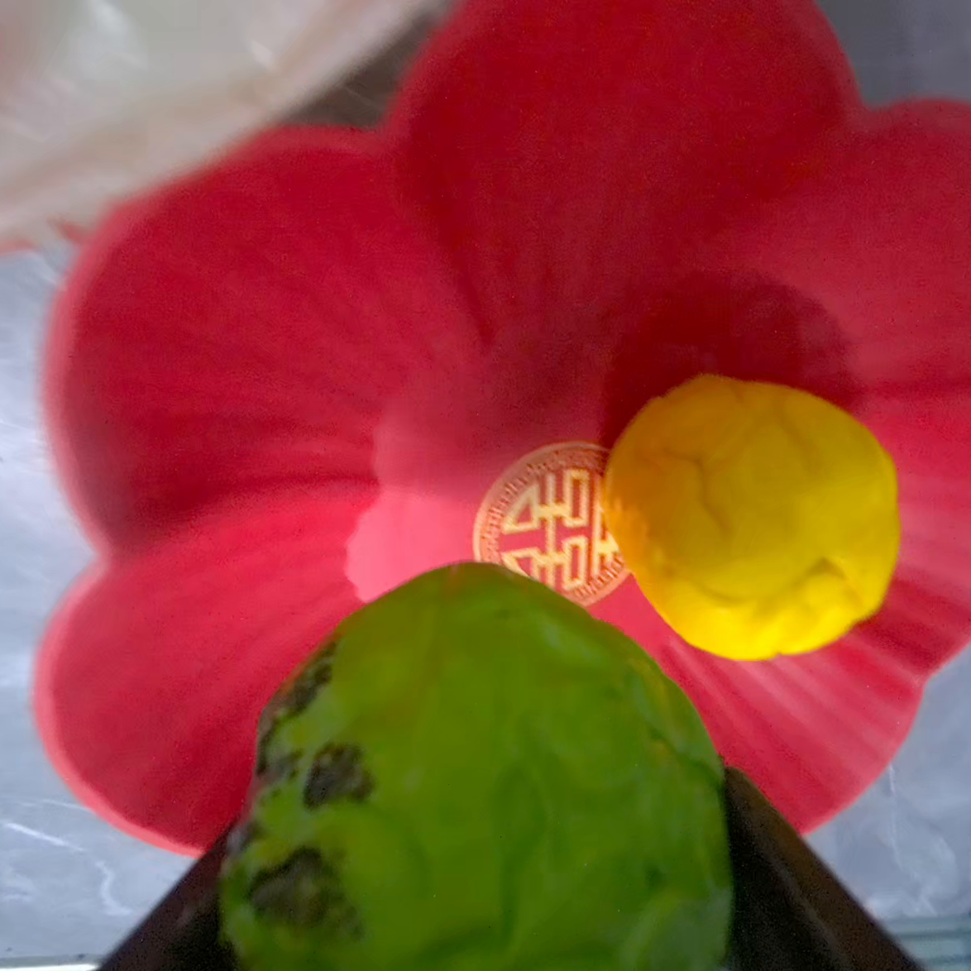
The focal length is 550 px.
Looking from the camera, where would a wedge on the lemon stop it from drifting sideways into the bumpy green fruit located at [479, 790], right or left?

Left.

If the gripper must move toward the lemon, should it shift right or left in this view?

Right.

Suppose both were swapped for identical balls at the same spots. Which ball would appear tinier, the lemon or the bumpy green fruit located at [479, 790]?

The lemon.

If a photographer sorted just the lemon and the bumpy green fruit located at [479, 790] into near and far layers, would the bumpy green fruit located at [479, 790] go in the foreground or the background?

The foreground.

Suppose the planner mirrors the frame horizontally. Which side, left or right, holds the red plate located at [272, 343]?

Right.

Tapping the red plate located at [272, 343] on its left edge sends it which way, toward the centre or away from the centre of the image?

Toward the centre.

